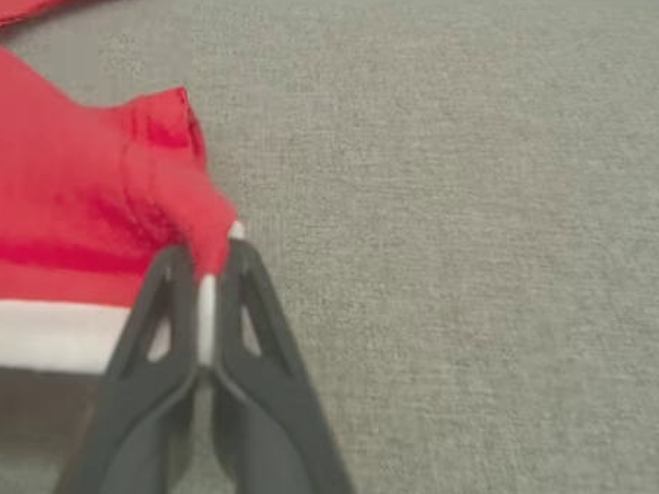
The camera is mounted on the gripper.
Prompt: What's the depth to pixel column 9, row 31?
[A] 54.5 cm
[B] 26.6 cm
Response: [B]

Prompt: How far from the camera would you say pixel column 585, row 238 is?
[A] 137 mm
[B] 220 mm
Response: [B]

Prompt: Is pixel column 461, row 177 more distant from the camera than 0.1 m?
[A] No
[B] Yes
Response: [B]

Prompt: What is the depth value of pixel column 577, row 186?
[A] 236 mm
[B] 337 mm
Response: [A]

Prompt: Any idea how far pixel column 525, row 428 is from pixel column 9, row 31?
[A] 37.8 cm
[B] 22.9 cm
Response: [B]

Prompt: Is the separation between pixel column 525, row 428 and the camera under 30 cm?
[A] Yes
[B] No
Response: [A]

